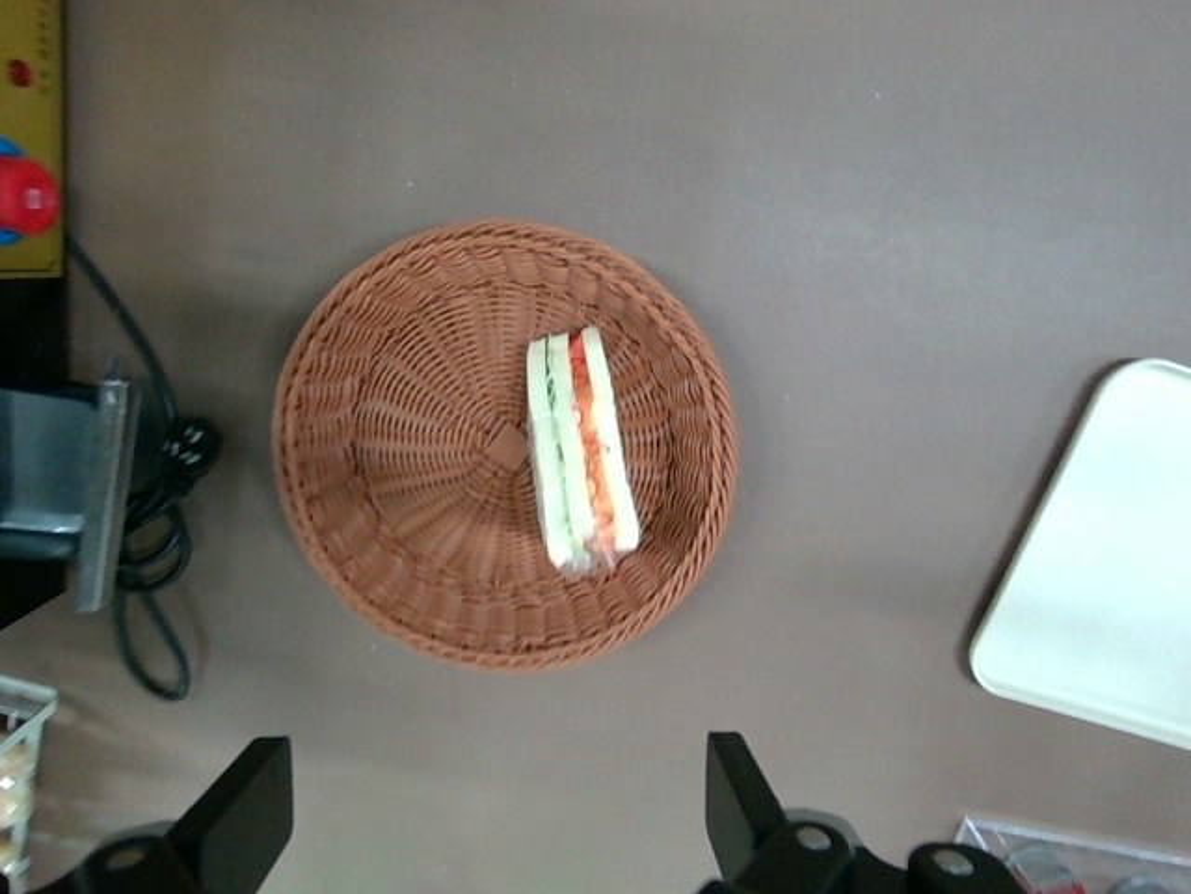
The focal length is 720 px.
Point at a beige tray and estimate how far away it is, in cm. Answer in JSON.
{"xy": [1117, 557], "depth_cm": 52.0}
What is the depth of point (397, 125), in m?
0.448
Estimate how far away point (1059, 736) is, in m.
0.556
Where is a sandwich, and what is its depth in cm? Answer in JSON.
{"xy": [583, 453], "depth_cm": 40.8}
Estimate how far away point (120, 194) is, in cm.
45.6
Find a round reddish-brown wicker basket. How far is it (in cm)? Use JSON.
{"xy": [373, 468], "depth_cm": 49.1}
